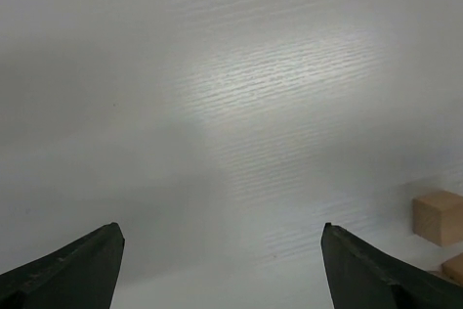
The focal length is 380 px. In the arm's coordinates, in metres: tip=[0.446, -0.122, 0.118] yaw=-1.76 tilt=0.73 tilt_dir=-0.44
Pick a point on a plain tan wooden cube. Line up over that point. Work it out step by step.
Plain tan wooden cube: pixel (442, 213)
Where the gripper would land: (191, 187)
Offset right in the image: about 0.172 m
Offset up in the image: about -0.024 m
Image right, in the arm's axes = (cos(yaw), sin(yaw)) = (cos(-1.76), sin(-1.76)) = (-0.188, -0.982)
Image up, in the arm's axes = (-sin(yaw), cos(yaw)) = (0.982, -0.188)
Move = offset right * image right + offset up * image up = 0.172 * (-0.188, -0.982) + (-0.024) * (0.982, -0.188) = (-0.056, -0.164) m
New position = tip + move = (0.446, -0.122) + (-0.056, -0.164) = (0.390, -0.286) m
Distance to move = sqrt((-0.056)^2 + (-0.164)^2) = 0.173 m
Lined up before moving (within 0.02 m)? 0.173 >= 0.02, so no
